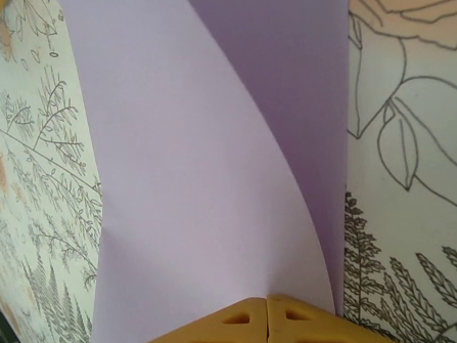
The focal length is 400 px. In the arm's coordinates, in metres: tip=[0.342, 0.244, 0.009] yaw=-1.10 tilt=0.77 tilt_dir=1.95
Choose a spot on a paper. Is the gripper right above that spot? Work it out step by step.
Paper: at (196, 129)
Spot straight below the gripper: (272, 314)
Error right in the picture ≈ -0.022 m
Error up in the picture ≈ 0.040 m
Picture right, in the arm's axes = (cos(yaw), sin(yaw)) = (cos(-1.10), sin(-1.10)) = (0.454, -0.891)
Picture up, in the arm's axes = (-sin(yaw), cos(yaw)) = (0.891, 0.454)
Move = error right · picture right + error up · picture up = -0.022 · (0.454, -0.891) + 0.040 · (0.891, 0.454) = (0.026, 0.038) m
Goal = tip + move = (0.342, 0.244) + (0.026, 0.038) = (0.368, 0.282) m
Distance to move = √(0.026² + 0.038²) = 0.046 m
Lined up (within 0.02 m)? 0.046 ≥ 0.02, so no
